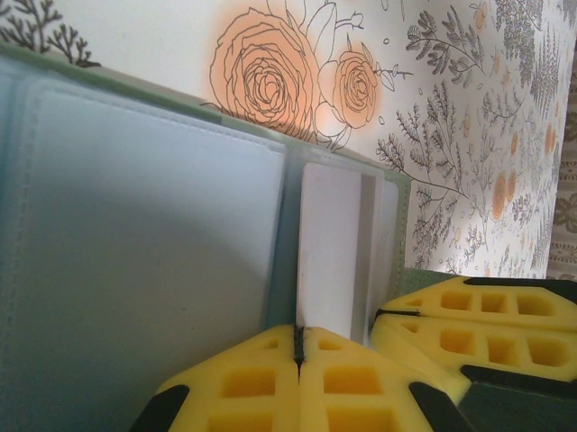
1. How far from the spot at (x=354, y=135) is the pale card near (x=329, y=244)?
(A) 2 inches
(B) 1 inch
(A) 2 inches
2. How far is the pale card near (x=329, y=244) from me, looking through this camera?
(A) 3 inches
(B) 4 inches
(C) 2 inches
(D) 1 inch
(B) 4 inches
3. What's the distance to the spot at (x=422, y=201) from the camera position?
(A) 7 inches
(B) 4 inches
(A) 7 inches
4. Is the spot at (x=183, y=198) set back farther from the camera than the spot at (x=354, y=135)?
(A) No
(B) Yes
(A) No
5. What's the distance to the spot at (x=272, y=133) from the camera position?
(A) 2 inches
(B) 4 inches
(B) 4 inches
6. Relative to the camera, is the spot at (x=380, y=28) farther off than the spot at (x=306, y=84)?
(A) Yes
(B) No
(A) Yes
